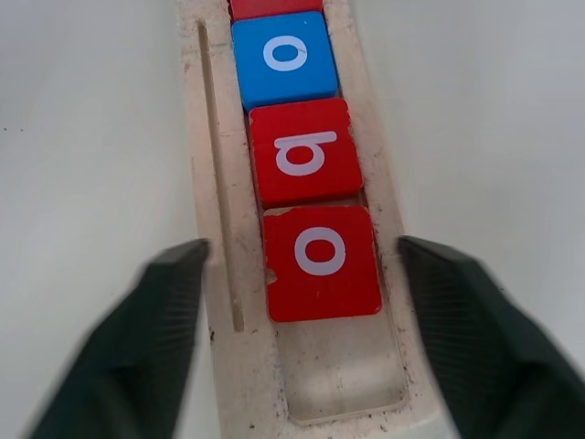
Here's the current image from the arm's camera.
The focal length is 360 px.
What's the camera depth reading for the letter blocks at (318, 260) in inches? Answer in a sentence.
=> The letter blocks at (318, 260) are at a depth of 3.6 in.
How far into the scene is point (303, 389), counting from the camera in inches? Answer in a sentence.
=> The z-distance from the camera to point (303, 389) is 3.6 in.
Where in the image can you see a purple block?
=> I don't see the purple block anywhere in the frame.
Compute the depth of the wooden tray at (216, 229) in camera coordinates. Use inches. Answer in a sentence.
=> Looking through the camera, the wooden tray at (216, 229) is about 4.0 in away.
